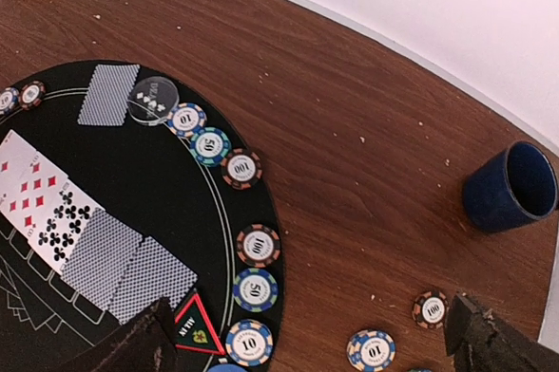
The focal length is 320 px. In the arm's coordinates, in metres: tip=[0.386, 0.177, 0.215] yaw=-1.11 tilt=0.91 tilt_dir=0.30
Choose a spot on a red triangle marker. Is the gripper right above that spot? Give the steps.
Red triangle marker: at (197, 336)
Where the gripper would land: (273, 311)
Error right in the image ≈ -0.068 m
Error up in the image ≈ -0.027 m
Image right, in the arm's axes = (cos(yaw), sin(yaw)) = (cos(-1.11), sin(-1.11)) = (0.445, -0.896)
Image up, in the arm's axes = (-sin(yaw), cos(yaw)) = (0.896, 0.445)
Move = error right × image right + error up × image up = -0.068 × (0.445, -0.896) + (-0.027) × (0.896, 0.445) = (-0.054, 0.049) m
Goal = tip + move = (0.386, 0.177) + (-0.054, 0.049) = (0.332, 0.226) m
Distance to move = √((-0.054)² + 0.049²) = 0.073 m
Lined up (within 0.02 m)? 0.073 ≥ 0.02, so no
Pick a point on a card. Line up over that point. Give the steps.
Card: at (53, 239)
Where the gripper would land: (273, 311)
Error right in the image ≈ -0.226 m
Error up in the image ≈ 0.043 m
Image right, in the arm's axes = (cos(yaw), sin(yaw)) = (cos(-1.11), sin(-1.11)) = (0.445, -0.896)
Image up, in the arm's axes = (-sin(yaw), cos(yaw)) = (0.896, 0.445)
Move = error right × image right + error up × image up = -0.226 × (0.445, -0.896) + 0.043 × (0.896, 0.445) = (-0.062, 0.222) m
Goal = tip + move = (0.386, 0.177) + (-0.062, 0.222) = (0.324, 0.399) m
Distance to move = √((-0.062)² + 0.222²) = 0.230 m
Lined up before the move (within 0.02 m)? 0.230 ≥ 0.02, so no
